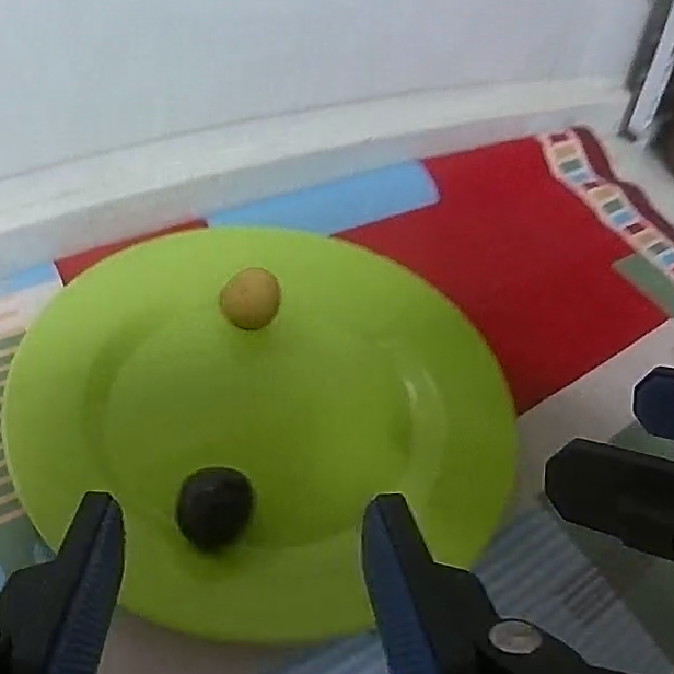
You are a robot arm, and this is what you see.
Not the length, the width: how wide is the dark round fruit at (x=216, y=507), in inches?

~1.1 in.

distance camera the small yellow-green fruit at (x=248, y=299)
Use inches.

~12.4 in.

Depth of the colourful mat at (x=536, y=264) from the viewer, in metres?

~0.387 m.

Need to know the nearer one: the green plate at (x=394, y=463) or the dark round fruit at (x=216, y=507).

The dark round fruit.

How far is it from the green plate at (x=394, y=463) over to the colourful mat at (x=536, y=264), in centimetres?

~19.0 cm.

